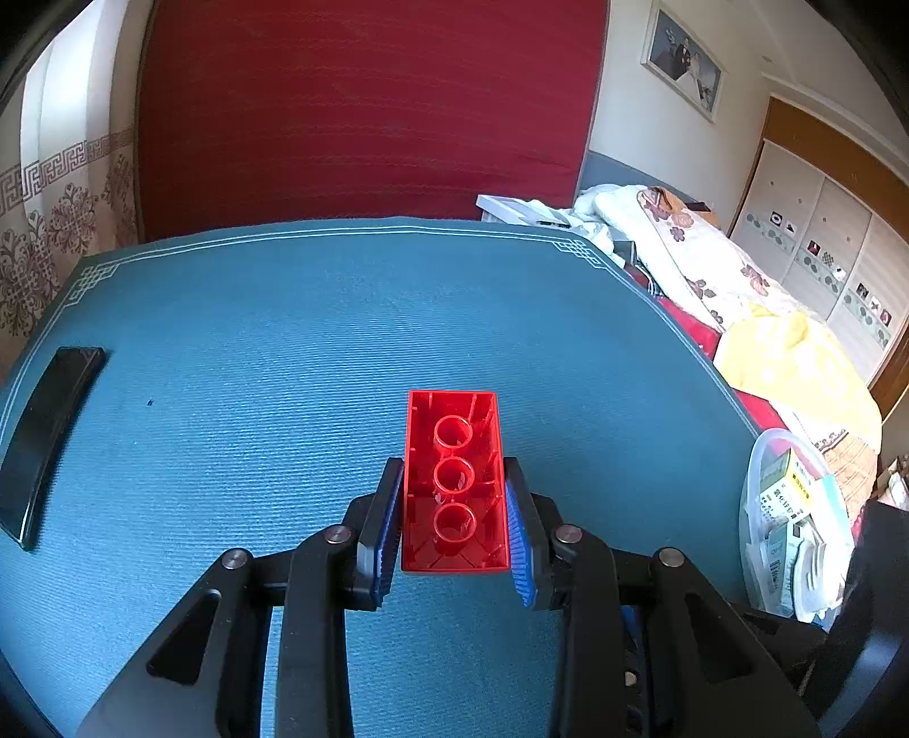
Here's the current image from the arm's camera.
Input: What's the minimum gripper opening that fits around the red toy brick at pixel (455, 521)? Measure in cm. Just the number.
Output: 3.2
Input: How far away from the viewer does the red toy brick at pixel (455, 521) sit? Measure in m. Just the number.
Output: 0.105
